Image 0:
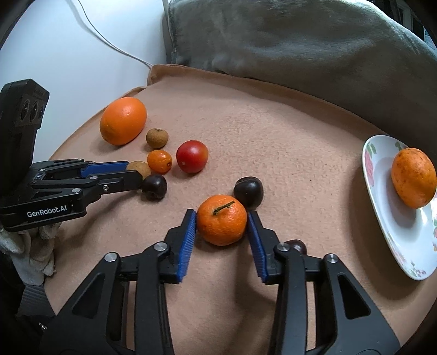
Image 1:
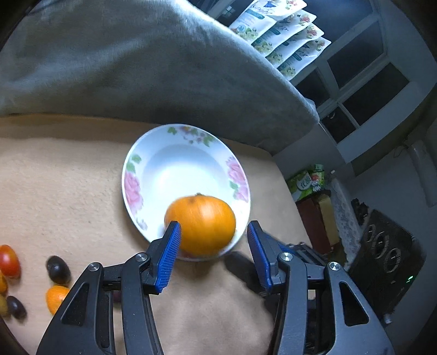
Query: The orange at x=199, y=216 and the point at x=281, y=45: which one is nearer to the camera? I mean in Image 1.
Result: I'd say the orange at x=199, y=216.
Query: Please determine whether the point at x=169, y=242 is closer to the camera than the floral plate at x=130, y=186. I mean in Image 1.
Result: Yep
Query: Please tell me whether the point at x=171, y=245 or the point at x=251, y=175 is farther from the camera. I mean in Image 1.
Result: It would be the point at x=251, y=175.
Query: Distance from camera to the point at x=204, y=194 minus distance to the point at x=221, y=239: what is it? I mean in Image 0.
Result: It's 4.5cm deeper.
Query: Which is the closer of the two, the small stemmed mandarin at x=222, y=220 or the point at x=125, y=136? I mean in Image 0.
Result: That's the small stemmed mandarin at x=222, y=220.
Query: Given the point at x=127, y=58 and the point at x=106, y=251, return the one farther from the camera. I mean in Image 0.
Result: Probably the point at x=127, y=58.
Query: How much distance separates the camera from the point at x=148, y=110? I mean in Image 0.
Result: 25.6cm.
